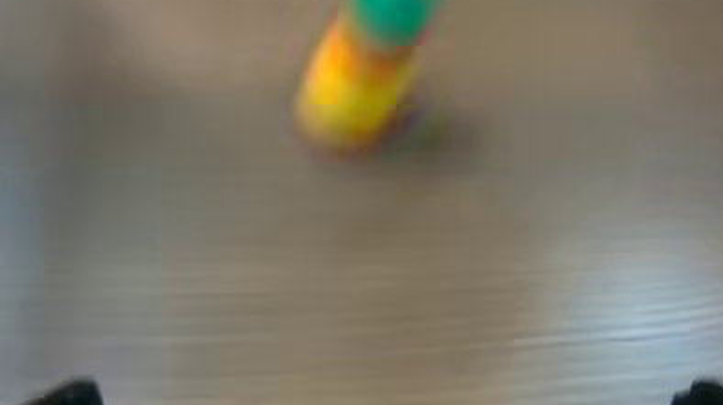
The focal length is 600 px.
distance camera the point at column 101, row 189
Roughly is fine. 15 in from the camera.
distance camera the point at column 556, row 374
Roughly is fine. 16 in from the camera.
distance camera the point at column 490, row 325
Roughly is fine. 16 in from the camera.
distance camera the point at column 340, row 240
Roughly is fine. 15 in from the camera.
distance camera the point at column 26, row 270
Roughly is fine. 14 in from the camera.
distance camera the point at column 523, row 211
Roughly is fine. 16 in from the camera.
